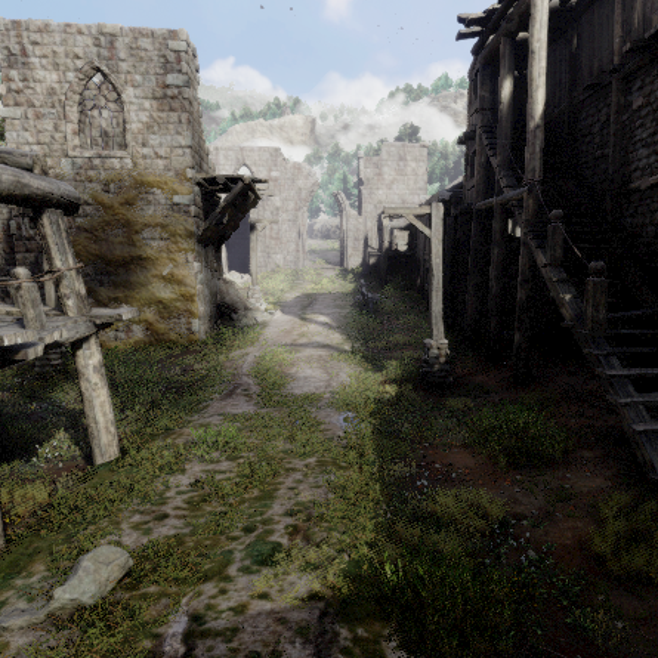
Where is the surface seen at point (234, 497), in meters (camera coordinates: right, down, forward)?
(-1.33, 2.44, 7.30)

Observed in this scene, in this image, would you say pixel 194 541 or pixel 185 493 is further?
pixel 185 493

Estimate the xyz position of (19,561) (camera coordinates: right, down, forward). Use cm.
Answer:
(-359, 272, 627)

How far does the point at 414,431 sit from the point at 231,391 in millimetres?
5059

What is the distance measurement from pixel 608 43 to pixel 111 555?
14.9 meters

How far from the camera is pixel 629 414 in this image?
7.31m

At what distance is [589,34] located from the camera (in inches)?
474

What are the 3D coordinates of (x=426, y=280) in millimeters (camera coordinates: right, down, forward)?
(5400, -2686, 25166)

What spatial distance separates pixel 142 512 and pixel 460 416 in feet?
20.4

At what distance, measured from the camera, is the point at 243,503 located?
710 centimetres

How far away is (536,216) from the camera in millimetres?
11308

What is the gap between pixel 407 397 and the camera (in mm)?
11629

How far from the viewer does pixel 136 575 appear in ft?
18.5

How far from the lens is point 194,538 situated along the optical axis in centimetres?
634

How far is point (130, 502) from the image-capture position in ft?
23.5

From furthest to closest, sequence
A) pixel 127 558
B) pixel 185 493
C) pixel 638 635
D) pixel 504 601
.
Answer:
pixel 185 493 → pixel 127 558 → pixel 504 601 → pixel 638 635

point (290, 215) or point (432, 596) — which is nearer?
point (432, 596)

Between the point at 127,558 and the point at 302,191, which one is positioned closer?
the point at 127,558

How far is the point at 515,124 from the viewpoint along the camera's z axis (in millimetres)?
15011

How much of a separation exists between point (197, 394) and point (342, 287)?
20.5 metres

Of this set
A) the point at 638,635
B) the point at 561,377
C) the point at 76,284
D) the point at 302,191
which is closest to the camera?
the point at 638,635

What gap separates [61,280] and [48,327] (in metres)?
1.09

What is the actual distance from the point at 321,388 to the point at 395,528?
6.40 meters
